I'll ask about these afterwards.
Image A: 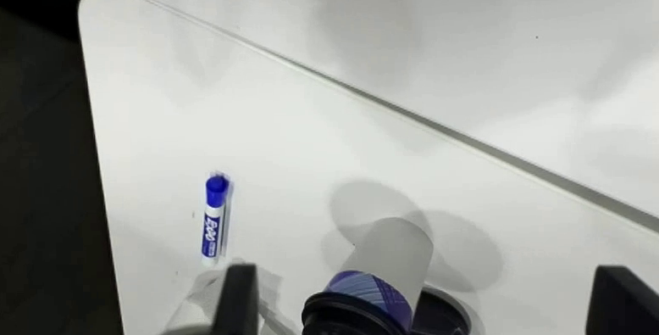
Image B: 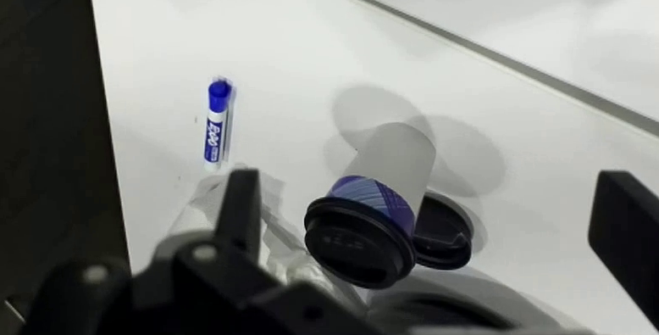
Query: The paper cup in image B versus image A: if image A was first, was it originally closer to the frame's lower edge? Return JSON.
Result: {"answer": "yes"}
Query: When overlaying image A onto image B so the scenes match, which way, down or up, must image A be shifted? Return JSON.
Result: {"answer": "up"}
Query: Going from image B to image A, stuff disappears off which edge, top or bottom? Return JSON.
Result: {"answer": "bottom"}
